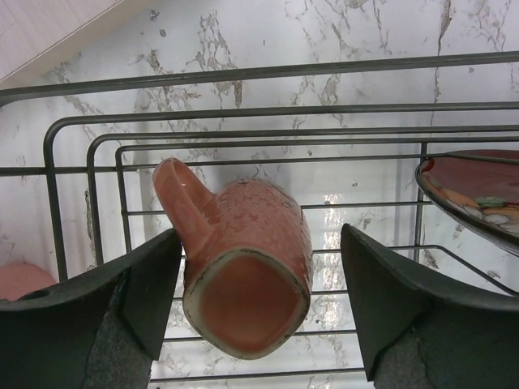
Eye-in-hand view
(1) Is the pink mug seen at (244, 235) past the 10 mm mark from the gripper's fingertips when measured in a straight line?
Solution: Yes.
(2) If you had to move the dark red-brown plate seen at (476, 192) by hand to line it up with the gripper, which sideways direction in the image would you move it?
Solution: Left.
